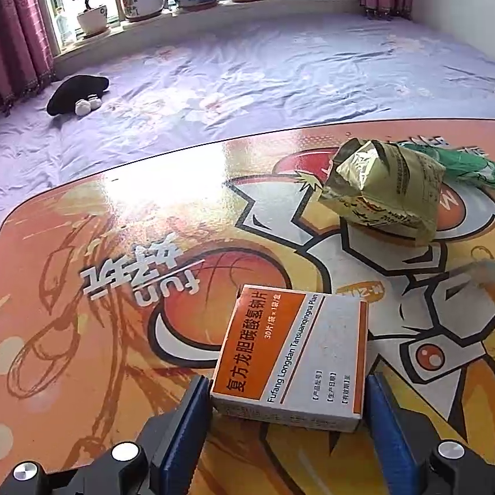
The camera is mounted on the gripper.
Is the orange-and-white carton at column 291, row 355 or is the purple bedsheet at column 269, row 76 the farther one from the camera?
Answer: purple bedsheet
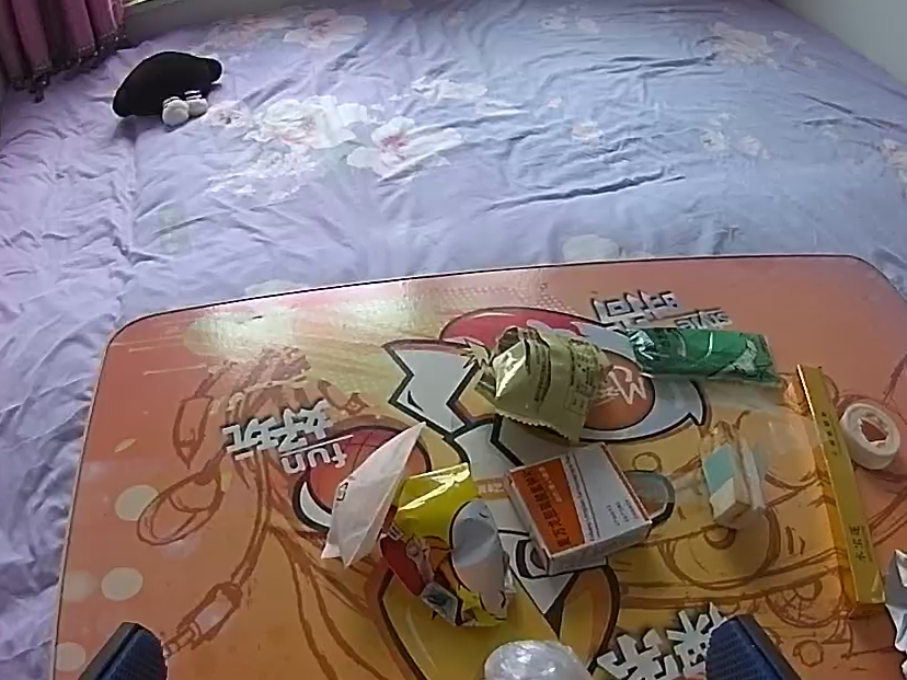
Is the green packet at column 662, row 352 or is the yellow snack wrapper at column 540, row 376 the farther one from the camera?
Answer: green packet
